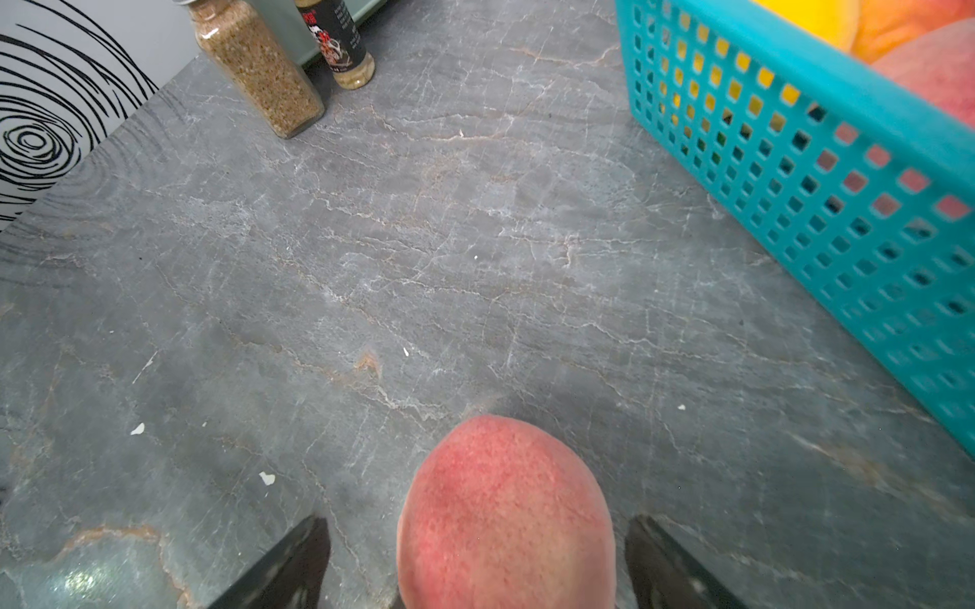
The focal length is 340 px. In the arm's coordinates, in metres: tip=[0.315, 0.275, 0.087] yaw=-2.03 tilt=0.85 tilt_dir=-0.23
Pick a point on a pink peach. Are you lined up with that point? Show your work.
Pink peach: pixel (505, 510)
Where the gripper would land if lowered vertically: (489, 490)
Offset right in the picture: about 0.006 m
Offset up in the picture: about -0.005 m
Picture right, in the arm's axes = (cos(yaw), sin(yaw)) = (cos(-2.03), sin(-2.03)) = (-0.443, -0.896)
Picture up, in the arm's axes = (-sin(yaw), cos(yaw)) = (0.896, -0.443)
Move = offset right * picture right + offset up * picture up = 0.006 * (-0.443, -0.896) + (-0.005) * (0.896, -0.443) = (-0.007, -0.003) m
Goal = tip + move = (0.315, 0.275) + (-0.007, -0.003) = (0.308, 0.272) m
Length of the move = sqrt((-0.007)^2 + (-0.003)^2) = 0.008 m
Lined up (within 0.02 m)? 0.008 < 0.02, so yes
